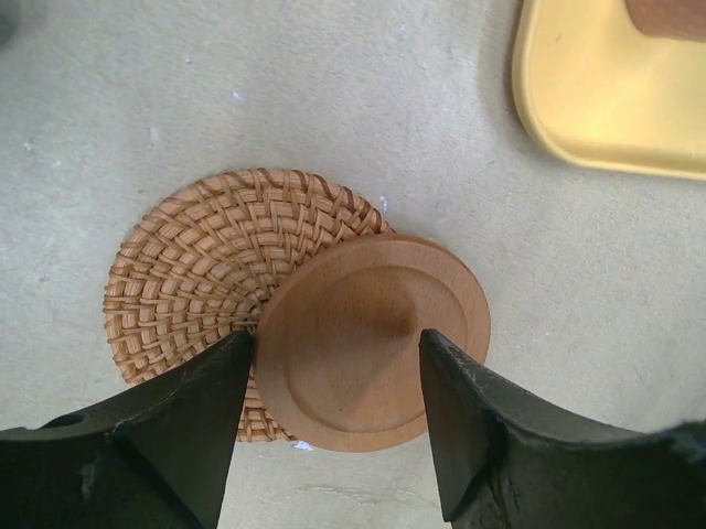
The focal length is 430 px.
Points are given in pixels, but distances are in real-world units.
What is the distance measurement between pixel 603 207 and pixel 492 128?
64mm

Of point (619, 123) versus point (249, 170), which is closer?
point (249, 170)

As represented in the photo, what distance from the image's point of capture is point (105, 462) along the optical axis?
0.201 ft

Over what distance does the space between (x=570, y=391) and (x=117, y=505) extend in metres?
0.21

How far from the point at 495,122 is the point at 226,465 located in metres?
0.14

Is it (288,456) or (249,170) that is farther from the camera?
(288,456)

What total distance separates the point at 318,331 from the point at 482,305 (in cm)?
6.5

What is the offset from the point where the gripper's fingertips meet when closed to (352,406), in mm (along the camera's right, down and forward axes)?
(6, 27, 14)

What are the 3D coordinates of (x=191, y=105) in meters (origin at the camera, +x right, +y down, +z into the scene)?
(-0.050, -0.049, 0.127)

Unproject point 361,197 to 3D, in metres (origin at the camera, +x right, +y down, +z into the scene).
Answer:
(0.001, -0.025, 0.150)

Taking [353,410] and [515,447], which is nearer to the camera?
[515,447]

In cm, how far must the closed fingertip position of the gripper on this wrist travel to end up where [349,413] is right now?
3.4

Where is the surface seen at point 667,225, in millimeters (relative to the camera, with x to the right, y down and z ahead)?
(137, -19, 188)

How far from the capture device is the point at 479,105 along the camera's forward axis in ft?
0.49

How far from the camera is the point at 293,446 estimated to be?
18.1 cm

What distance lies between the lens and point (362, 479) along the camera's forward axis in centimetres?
19.8

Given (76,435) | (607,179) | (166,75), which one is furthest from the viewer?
(607,179)

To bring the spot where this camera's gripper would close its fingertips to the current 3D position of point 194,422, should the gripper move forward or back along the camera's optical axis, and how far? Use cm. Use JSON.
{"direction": "back", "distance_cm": 5.3}

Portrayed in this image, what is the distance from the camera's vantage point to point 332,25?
129mm

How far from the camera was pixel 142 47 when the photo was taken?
11.9 centimetres

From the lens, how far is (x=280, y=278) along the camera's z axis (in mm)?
146

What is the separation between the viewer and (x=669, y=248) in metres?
0.19

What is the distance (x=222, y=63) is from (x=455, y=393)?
112mm

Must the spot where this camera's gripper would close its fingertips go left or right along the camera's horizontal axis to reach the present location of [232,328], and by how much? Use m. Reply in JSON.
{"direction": "left", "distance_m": 0.036}

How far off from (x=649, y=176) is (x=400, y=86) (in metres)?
0.12

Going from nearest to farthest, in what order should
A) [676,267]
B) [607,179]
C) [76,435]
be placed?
[76,435] → [607,179] → [676,267]

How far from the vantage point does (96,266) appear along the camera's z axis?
0.448ft
